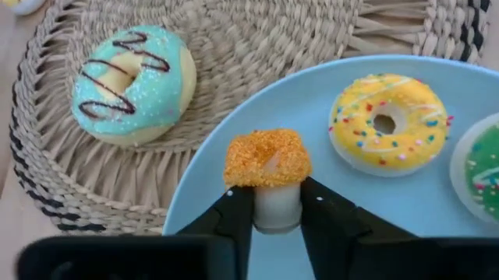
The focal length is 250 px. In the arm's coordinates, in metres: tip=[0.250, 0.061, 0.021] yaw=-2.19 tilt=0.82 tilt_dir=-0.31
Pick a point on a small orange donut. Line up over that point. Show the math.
Small orange donut: at (267, 158)
Where the gripper would land: (277, 187)
Gap right in the picture ≈ -0.001 m
Gap up in the picture ≈ 0.008 m
Picture right, in the arm's axes = (cos(yaw), sin(yaw)) = (cos(-2.19), sin(-2.19)) = (-0.580, -0.814)
Picture up, in the arm's axes = (-sin(yaw), cos(yaw)) = (0.814, -0.580)
Move = gap right · picture right + gap up · picture up = -0.001 · (-0.580, -0.814) + 0.008 · (0.814, -0.580) = (0.007, -0.004) m
Goal = tip + move = (0.250, 0.061) + (0.007, -0.004) = (0.257, 0.057) m
Distance to move = √(0.007² + (-0.004)²) = 0.008 m
Lined up before moving (within 0.02 m)? 0.008 < 0.02, so yes
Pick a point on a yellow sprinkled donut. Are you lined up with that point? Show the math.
Yellow sprinkled donut: at (387, 123)
Where the gripper would land: (277, 187)
Gap right in the picture ≈ 0.049 m
Gap up in the picture ≈ 0.025 m
Picture right, in the arm's axes = (cos(yaw), sin(yaw)) = (cos(-2.19), sin(-2.19)) = (-0.580, -0.814)
Picture up, in the arm's axes = (-sin(yaw), cos(yaw)) = (0.814, -0.580)
Move = gap right · picture right + gap up · picture up = 0.049 · (-0.580, -0.814) + 0.025 · (0.814, -0.580) = (-0.008, -0.054) m
Goal = tip + move = (0.250, 0.061) + (-0.008, -0.054) = (0.242, 0.007) m
Distance to move = √((-0.008)² + (-0.054)²) = 0.055 m
Lined up (within 0.02 m)? 0.055 ≥ 0.02, so no
